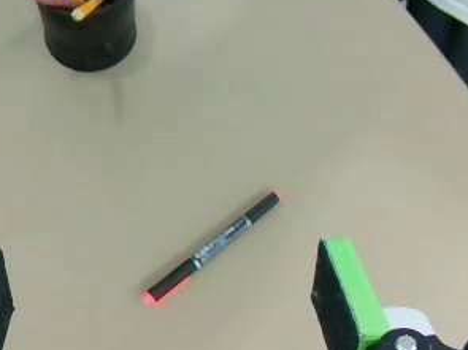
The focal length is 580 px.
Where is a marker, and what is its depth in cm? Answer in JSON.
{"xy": [178, 277], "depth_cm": 42.0}
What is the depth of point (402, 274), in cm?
43.1
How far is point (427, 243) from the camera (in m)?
0.44
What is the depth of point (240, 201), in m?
0.45
